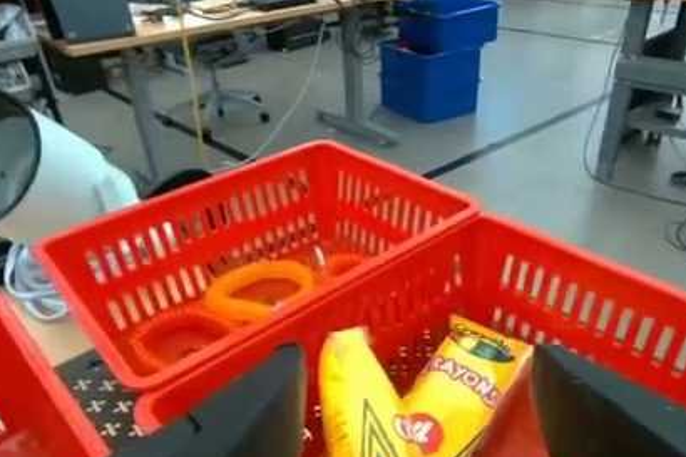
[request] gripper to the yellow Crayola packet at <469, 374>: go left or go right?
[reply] Right, no doubt.
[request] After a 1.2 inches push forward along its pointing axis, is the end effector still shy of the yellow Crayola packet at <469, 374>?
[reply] Yep.
